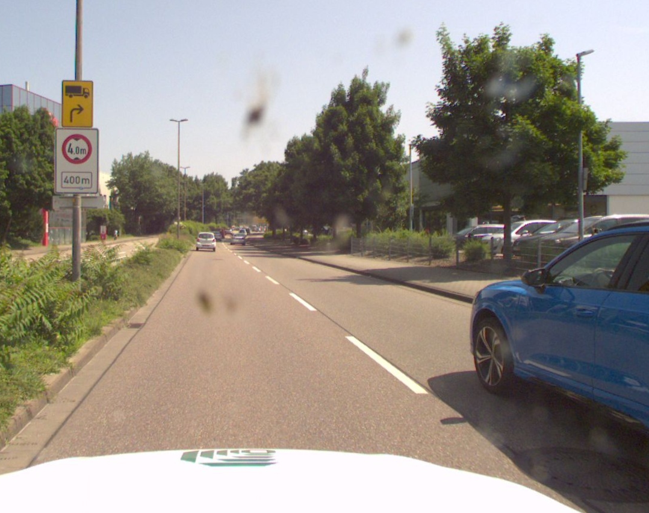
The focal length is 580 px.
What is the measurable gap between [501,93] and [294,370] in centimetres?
1537

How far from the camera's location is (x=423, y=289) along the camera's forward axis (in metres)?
16.2

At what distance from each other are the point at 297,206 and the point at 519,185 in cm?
2956

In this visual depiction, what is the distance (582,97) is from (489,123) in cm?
247

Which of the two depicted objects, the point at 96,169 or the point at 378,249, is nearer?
the point at 96,169

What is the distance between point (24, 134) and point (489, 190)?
3916 centimetres

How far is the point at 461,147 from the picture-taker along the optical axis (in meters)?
19.5

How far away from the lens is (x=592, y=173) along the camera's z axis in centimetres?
1867

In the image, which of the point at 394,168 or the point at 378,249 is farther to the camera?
the point at 394,168

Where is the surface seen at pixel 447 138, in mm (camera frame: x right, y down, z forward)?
(3923, -3953, 20605)

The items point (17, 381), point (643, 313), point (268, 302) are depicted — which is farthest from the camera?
point (268, 302)

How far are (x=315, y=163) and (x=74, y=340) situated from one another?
3315 centimetres

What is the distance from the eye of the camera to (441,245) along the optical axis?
2612cm

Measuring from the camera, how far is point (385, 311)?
11.6 m

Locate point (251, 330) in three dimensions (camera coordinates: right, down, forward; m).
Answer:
(-1.20, 1.13, 9.15)

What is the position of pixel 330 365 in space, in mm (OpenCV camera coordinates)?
(13, 1228, 6882)

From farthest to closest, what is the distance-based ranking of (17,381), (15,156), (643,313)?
(15,156) > (17,381) > (643,313)

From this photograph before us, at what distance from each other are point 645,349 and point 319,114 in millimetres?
44688

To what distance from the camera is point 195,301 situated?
503 inches

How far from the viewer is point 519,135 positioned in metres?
17.4

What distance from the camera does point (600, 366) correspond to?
173 inches

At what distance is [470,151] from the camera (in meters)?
19.9

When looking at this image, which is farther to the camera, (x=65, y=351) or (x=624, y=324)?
(x=65, y=351)
